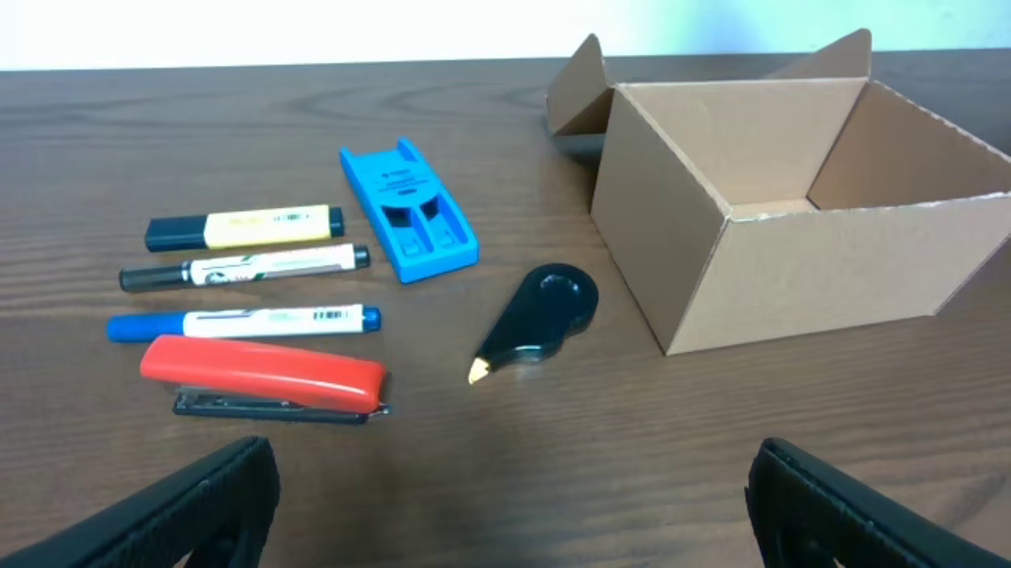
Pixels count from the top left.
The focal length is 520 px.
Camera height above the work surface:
9 inches
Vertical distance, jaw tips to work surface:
5 inches
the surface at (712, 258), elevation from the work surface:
3 inches
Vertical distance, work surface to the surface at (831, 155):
2 inches
